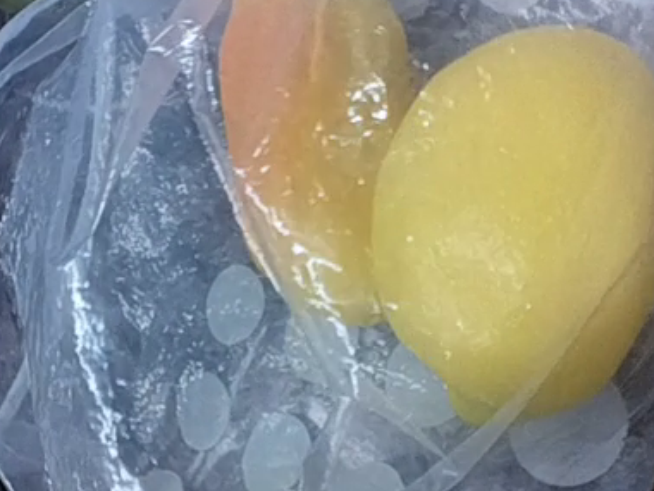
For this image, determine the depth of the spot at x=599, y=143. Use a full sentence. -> The estimated depth of the spot at x=599, y=143 from the camera is 10 centimeters.
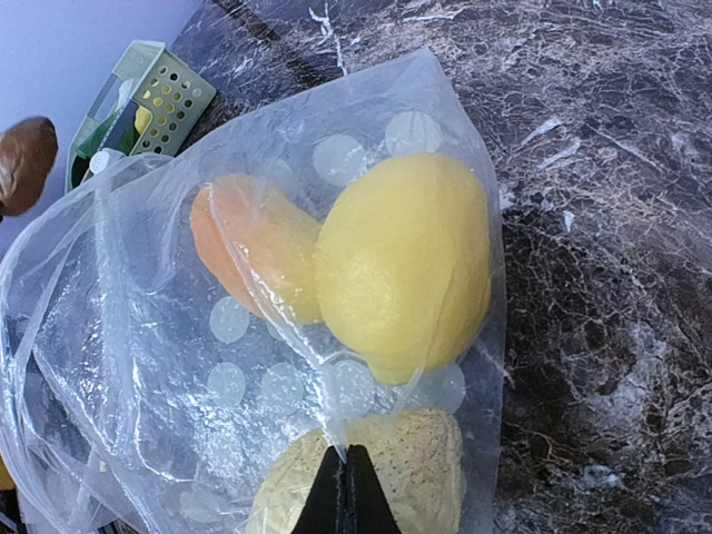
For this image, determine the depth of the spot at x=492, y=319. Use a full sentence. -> The estimated depth of the spot at x=492, y=319 from the camera is 15 centimeters.
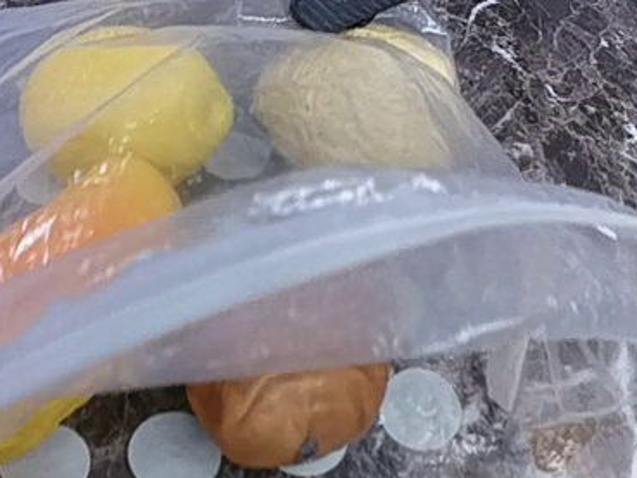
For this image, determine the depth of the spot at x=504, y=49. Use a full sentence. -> The estimated depth of the spot at x=504, y=49 from the camera is 34 centimeters.
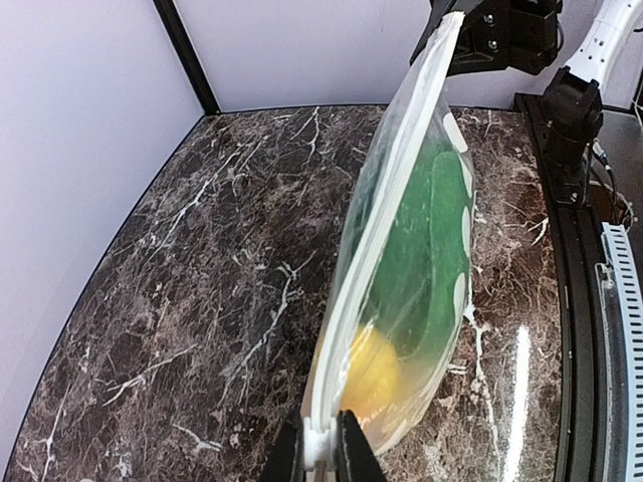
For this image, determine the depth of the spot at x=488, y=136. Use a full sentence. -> The estimated depth of the spot at x=488, y=136 from the camera is 51 centimeters.
